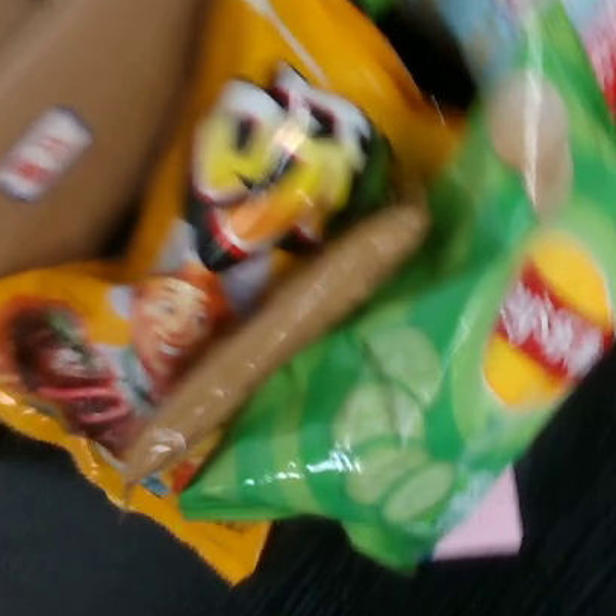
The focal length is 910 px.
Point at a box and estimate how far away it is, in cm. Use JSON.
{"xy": [35, 133], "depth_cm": 33.6}
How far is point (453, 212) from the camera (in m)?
0.30
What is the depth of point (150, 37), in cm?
35.2
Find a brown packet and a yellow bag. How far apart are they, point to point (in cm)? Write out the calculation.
Brown packet: at (365, 256), depth ≈ 29.9 cm
Yellow bag: at (73, 350), depth ≈ 33.7 cm
Gap in the image plane ≈ 11.2 cm
Depth gap = 33.7 − 29.9 = 3.8 cm
Total distance = √(gap in the image plane² + depth gap²) = √(11.2² + 3.8²) = 11.8 cm
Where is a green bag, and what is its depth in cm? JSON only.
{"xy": [385, 430], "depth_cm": 28.4}
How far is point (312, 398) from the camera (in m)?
0.29
